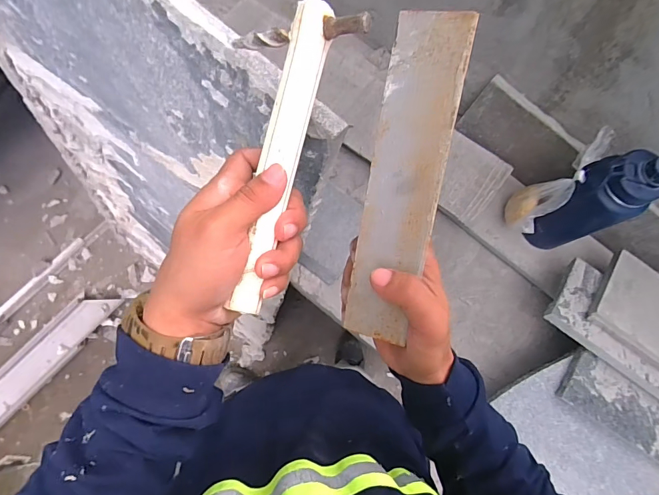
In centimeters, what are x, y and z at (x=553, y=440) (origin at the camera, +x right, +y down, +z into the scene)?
(34.0, 29.2, 56.3)

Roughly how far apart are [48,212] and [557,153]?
60.94 inches

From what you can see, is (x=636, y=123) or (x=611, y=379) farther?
(x=611, y=379)

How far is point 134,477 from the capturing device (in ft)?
0.829

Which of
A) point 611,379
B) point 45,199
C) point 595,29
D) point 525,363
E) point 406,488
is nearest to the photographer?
point 406,488

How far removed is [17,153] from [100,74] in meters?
1.208

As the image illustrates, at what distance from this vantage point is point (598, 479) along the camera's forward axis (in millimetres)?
552

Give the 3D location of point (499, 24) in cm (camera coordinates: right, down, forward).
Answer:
(23.3, -30.3, 54.1)

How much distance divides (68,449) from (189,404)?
81 mm

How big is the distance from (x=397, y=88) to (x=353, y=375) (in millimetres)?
446

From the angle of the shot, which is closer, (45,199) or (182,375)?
(182,375)

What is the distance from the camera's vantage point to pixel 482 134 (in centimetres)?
68.4

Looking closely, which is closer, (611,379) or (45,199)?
(611,379)

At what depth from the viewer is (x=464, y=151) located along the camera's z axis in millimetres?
686

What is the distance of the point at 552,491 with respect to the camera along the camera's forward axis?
1.083 feet

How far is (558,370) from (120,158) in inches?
31.73

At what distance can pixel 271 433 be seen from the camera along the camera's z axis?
373 millimetres

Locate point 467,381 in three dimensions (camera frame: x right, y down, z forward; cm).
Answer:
(11.0, 10.7, 30.2)

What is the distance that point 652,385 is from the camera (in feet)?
1.785

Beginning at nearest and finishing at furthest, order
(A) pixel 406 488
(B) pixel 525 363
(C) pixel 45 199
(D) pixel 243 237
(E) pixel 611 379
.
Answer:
(D) pixel 243 237 → (A) pixel 406 488 → (E) pixel 611 379 → (B) pixel 525 363 → (C) pixel 45 199

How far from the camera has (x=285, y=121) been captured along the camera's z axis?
0.264 meters

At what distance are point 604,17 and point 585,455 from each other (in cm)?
59.2

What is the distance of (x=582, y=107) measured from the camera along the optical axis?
21.80 inches
